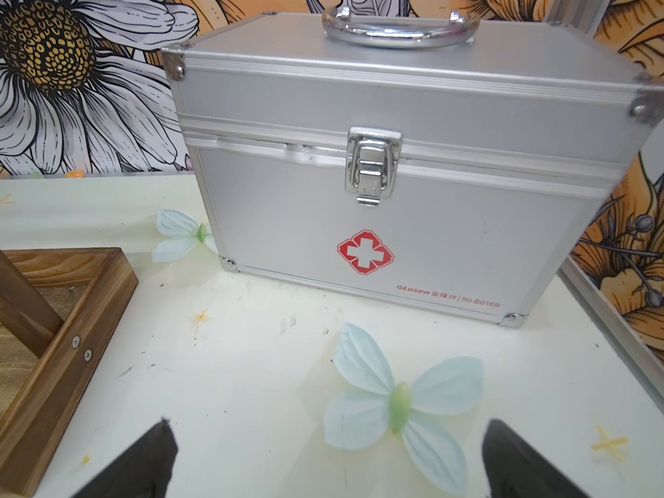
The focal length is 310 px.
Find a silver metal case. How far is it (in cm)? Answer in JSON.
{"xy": [396, 158], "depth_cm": 17.6}
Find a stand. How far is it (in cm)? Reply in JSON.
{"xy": [49, 375], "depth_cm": 17.9}
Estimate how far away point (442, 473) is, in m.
0.177
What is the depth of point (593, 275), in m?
0.343
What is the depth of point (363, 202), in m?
0.199
